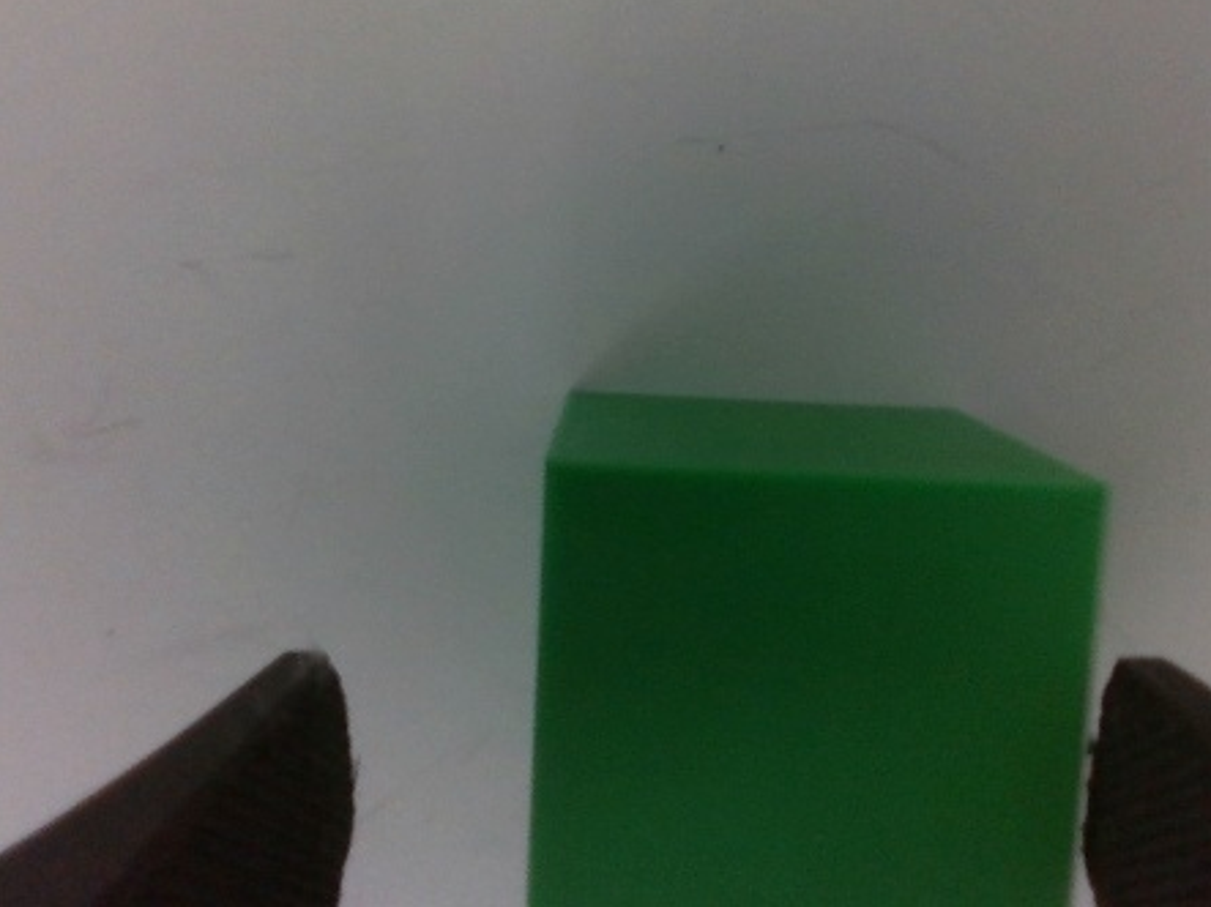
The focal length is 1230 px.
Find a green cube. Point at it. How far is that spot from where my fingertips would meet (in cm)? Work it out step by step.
Where the fingertips would meet: at (722, 741), depth ≈ 11.9 cm
Green cube: at (818, 648), depth ≈ 11.3 cm
Forward = object depth - fingertip depth = 11.3 - 11.9 = -0.6 cm
Right of the fingertips ≈ 0.8 cm
Down from the fingertips ≈ -1.0 cm
Distance = √(forward² + right² + down²) = √((-0.6)² + 0.8² + (-1.0)²) = 1.4 cm
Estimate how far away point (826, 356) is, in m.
0.16
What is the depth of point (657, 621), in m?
0.11
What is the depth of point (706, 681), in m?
0.11
